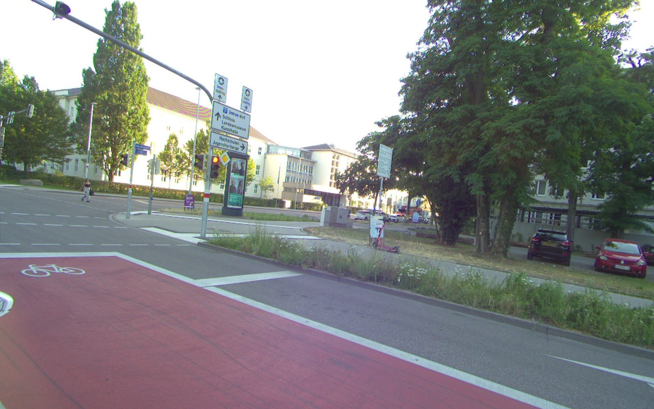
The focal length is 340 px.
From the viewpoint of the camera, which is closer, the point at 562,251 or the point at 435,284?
the point at 435,284

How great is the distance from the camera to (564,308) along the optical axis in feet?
19.3

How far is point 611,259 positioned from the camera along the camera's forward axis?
15161 mm

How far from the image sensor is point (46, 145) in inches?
1417

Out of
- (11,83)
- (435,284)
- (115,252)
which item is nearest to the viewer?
(435,284)

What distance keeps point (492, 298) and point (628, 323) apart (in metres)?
2.09

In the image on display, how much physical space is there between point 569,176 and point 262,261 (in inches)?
457

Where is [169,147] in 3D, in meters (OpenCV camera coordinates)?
(-21.42, -8.66, 45.40)

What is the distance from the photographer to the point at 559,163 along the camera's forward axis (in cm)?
1266

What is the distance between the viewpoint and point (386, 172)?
14340 mm

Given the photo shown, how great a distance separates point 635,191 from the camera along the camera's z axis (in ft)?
87.1

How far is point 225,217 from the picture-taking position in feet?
76.5

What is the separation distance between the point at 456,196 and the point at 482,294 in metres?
13.5

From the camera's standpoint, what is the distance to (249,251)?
10.0 metres

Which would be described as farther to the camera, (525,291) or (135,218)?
(135,218)

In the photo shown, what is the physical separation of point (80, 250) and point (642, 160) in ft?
107

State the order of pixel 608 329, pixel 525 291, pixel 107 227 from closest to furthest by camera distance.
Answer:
pixel 608 329, pixel 525 291, pixel 107 227

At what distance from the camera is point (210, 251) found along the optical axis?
10240 mm

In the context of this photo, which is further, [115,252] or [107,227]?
[107,227]

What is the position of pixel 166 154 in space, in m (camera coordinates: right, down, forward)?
(-21.53, -7.52, 44.62)

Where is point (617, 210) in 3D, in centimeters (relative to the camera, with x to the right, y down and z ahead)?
(2172, -20, 2523)

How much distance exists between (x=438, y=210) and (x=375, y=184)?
14.8 meters

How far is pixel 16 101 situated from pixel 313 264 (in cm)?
4383
